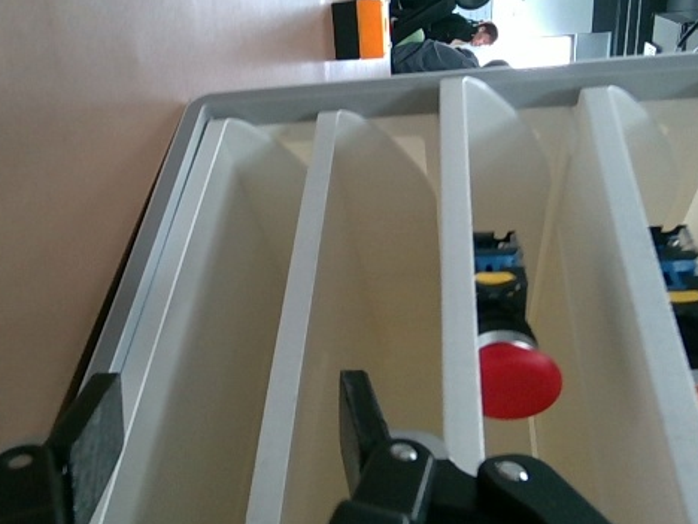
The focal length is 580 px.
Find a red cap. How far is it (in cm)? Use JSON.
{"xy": [521, 375], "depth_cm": 21.2}
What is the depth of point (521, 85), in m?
0.297
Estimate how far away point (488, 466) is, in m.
0.106
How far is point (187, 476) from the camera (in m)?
0.265
